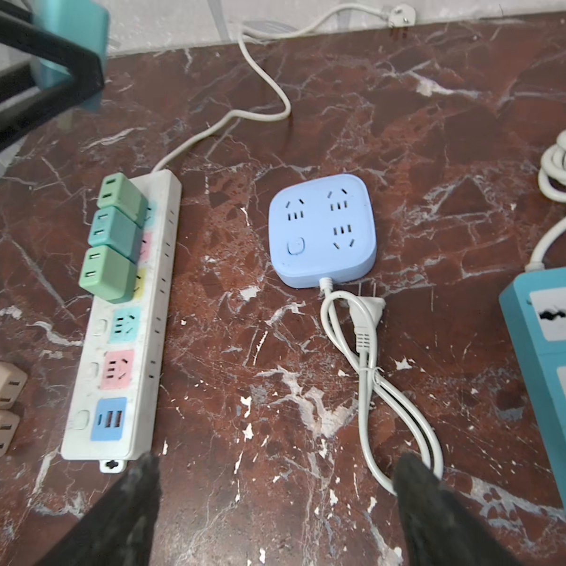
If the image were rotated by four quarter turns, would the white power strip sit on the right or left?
left
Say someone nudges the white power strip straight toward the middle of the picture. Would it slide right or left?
right
